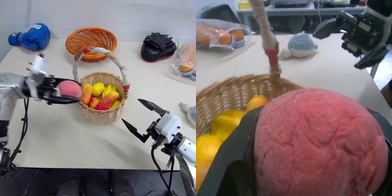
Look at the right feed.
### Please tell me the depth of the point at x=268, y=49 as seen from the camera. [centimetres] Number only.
21.2

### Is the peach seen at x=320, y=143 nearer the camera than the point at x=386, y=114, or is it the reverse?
peach seen at x=320, y=143

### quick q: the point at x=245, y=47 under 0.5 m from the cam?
Nope.

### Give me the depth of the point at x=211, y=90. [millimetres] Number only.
245

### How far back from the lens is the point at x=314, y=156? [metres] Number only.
0.055

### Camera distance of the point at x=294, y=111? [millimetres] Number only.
62

